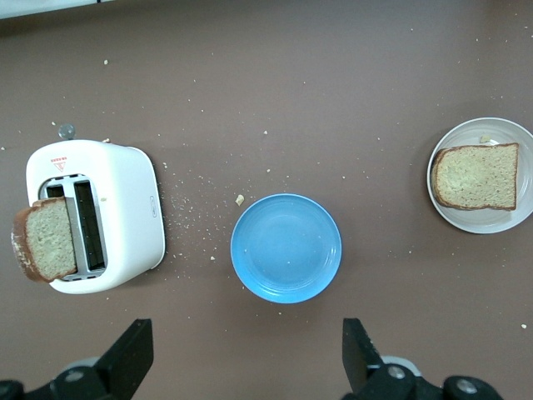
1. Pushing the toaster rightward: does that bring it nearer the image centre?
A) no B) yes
B) yes
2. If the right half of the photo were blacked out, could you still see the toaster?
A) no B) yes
B) yes
